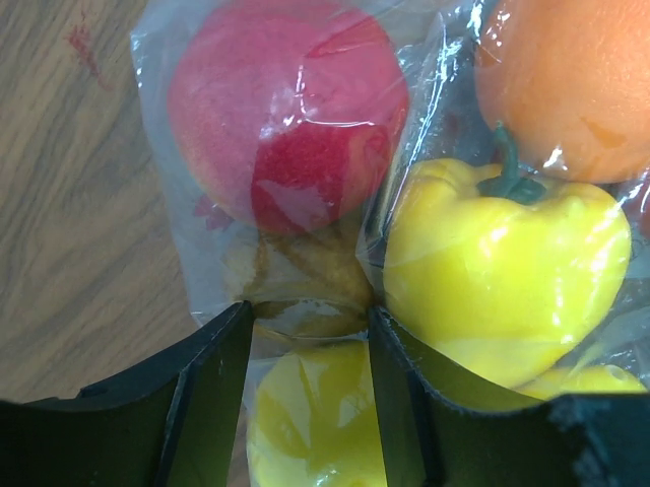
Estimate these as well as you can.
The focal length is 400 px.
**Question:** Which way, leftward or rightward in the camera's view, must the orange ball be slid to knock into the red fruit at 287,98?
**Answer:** leftward

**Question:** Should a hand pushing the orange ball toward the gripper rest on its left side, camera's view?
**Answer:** no

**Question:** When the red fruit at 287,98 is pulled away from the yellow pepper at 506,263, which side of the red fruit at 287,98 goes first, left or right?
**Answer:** left

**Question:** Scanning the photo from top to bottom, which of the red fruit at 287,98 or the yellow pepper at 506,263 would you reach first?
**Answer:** the red fruit

